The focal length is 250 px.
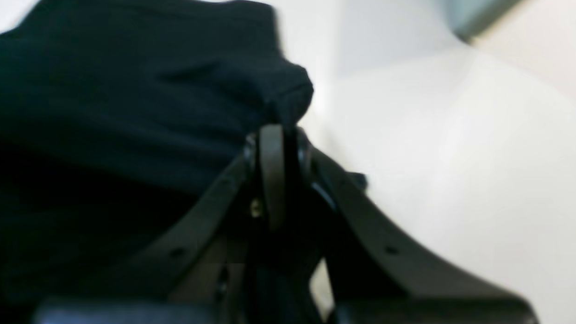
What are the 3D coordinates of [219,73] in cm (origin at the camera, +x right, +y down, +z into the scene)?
(-4.5, -5.8, 16.6)

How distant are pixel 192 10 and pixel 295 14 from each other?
8.8cm

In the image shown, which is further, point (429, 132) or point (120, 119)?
point (429, 132)

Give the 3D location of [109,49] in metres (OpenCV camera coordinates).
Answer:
(-0.120, -0.076, 0.169)

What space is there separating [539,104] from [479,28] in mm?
103

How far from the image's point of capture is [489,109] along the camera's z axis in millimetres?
241

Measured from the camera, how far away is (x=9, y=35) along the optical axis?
15.9cm

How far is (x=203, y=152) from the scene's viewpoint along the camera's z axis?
0.153m

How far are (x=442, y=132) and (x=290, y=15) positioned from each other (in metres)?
0.168

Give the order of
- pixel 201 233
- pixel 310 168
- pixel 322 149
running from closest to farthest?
pixel 201 233 → pixel 310 168 → pixel 322 149

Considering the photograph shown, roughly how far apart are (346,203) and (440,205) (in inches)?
6.56

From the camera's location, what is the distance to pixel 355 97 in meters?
0.212

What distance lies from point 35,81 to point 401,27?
0.291 metres

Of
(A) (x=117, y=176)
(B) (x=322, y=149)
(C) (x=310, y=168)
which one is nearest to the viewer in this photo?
(C) (x=310, y=168)

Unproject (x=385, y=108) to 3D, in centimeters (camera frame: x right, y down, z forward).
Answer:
(8.3, -4.6, 21.6)

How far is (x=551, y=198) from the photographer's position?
22.8 cm

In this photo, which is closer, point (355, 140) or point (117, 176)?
point (117, 176)

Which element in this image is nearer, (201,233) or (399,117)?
(201,233)

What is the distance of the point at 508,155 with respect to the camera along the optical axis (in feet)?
0.757

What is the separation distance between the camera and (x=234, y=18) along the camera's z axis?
187 mm

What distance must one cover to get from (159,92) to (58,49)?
72 mm

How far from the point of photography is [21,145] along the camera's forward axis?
139 millimetres

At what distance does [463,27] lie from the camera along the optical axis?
25.2cm
